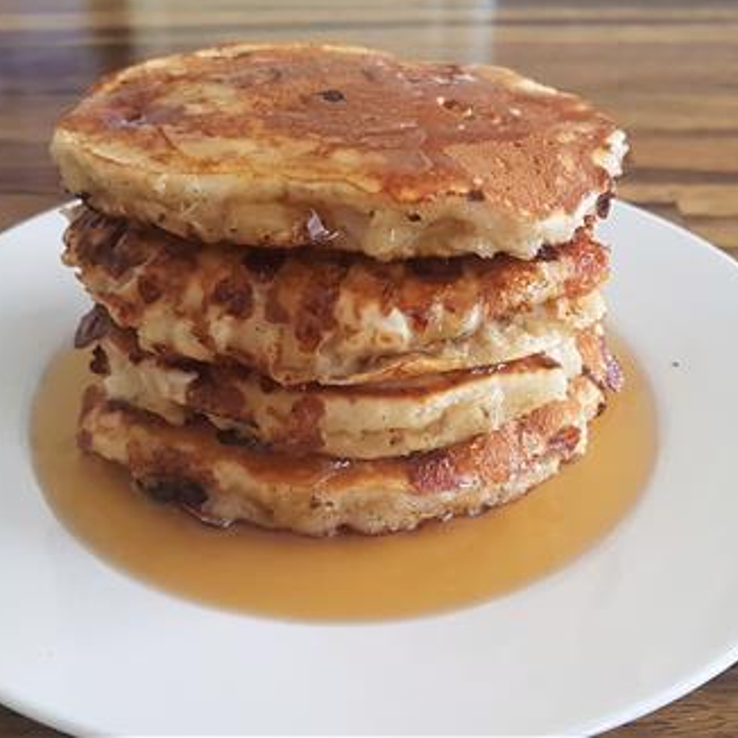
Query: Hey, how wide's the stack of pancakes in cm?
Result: 11.5 centimetres
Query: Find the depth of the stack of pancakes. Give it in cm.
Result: 40.3 centimetres
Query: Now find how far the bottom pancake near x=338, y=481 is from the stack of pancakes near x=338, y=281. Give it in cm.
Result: 4.5 centimetres
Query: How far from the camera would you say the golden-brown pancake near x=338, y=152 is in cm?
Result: 40.7 centimetres
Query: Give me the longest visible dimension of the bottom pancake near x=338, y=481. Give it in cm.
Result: 10.8 centimetres
